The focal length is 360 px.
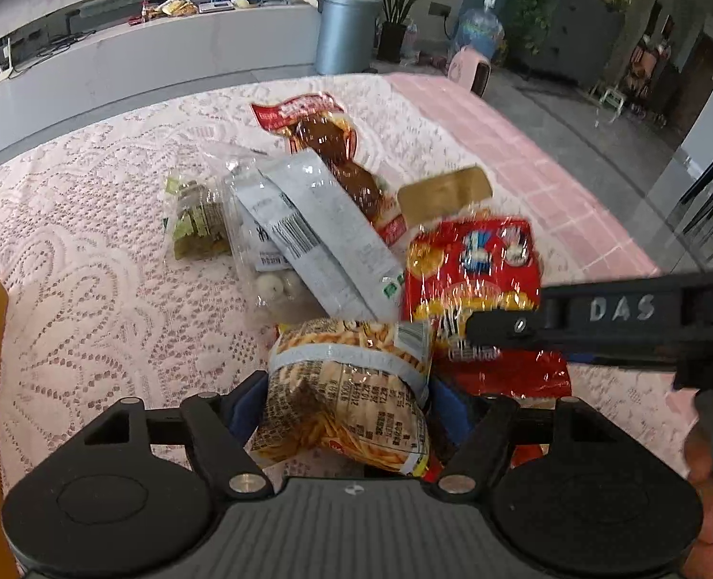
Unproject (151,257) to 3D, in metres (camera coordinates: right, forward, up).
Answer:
(-0.134, 0.205, 0.022)

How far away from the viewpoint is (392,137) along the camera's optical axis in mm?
331

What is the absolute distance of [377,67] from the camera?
4.965 feet

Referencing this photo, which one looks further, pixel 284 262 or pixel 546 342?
pixel 284 262

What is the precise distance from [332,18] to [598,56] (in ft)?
8.61

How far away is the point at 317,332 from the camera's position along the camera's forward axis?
0.438 feet

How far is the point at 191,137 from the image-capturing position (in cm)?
28.8

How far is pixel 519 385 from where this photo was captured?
153mm

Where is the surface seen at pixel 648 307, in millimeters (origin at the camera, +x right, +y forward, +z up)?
(77, 70, -4)

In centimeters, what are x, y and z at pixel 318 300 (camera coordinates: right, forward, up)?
(-1.9, 17.9, -0.5)

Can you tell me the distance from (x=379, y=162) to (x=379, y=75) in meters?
0.23

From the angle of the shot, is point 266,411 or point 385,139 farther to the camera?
point 385,139

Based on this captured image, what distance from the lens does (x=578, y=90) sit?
2.44 metres

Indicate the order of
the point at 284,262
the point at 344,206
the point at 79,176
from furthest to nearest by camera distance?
the point at 79,176 → the point at 344,206 → the point at 284,262

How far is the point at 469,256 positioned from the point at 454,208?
0.06 meters

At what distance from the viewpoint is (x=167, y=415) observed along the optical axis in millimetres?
85

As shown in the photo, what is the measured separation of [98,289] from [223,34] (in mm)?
1463

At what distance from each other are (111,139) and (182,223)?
0.674ft

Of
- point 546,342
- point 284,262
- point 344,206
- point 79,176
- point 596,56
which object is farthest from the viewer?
point 596,56

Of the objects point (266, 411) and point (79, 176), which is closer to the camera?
point (266, 411)

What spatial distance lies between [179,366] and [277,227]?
9.0 cm

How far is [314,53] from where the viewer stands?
1.39m

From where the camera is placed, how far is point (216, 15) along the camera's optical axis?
103.6cm
